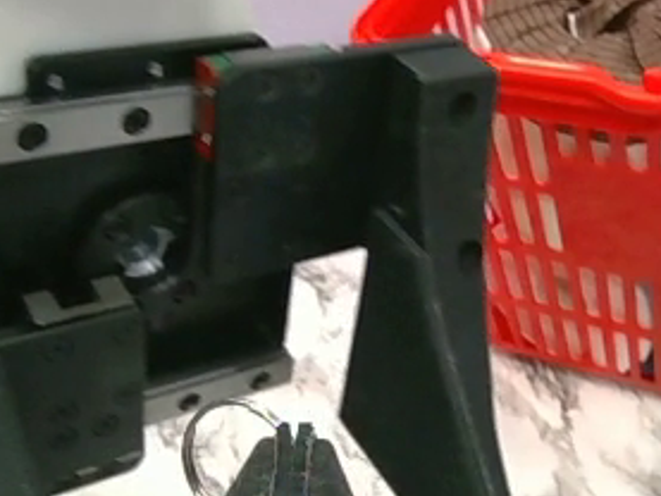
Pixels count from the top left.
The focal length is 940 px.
What's the depth of the spot at pixel <502, 249> in this frame? Reply in plain English. The depth at the spot at pixel <502, 249> is 50.0 cm.
What's the depth of the spot at pixel <146, 242> in this frame? Reply in plain English. The depth at the spot at pixel <146, 242> is 20.2 cm.
What's the depth of the spot at pixel <99, 401> in this frame? Reply in plain English. The depth at the spot at pixel <99, 401> is 20.4 cm.
